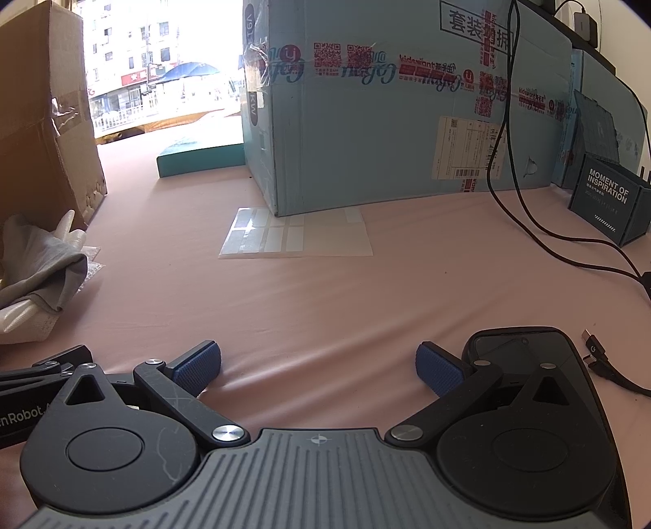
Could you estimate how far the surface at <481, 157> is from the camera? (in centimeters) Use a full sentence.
The surface at <481, 157> has a depth from the camera of 29.7 centimeters.
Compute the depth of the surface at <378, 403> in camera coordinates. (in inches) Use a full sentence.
The surface at <378, 403> is at a depth of 4.9 inches.
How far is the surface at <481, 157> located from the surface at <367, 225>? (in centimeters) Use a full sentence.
The segment joining the surface at <481, 157> and the surface at <367, 225> has a length of 18.3 centimeters.
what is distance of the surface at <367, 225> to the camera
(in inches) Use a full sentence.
Relative to the camera, the surface at <367, 225> sits at a depth of 9.8 inches.
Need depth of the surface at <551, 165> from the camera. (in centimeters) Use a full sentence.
The surface at <551, 165> appears at a camera distance of 35.3 centimeters.
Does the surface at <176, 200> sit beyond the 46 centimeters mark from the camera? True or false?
False.
